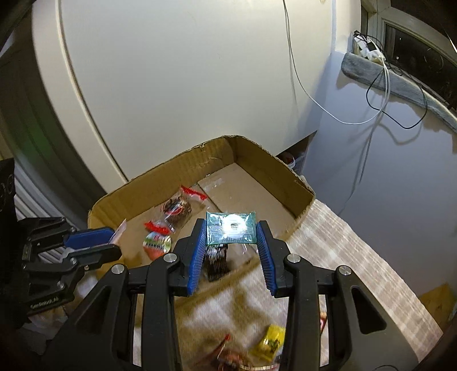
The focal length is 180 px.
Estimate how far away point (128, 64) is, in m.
0.162
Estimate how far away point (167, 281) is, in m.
0.062
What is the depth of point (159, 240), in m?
0.199
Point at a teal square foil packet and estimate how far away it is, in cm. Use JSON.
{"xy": [231, 227], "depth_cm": 12.2}
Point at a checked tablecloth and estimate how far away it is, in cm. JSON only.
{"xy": [351, 248], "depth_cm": 18.8}
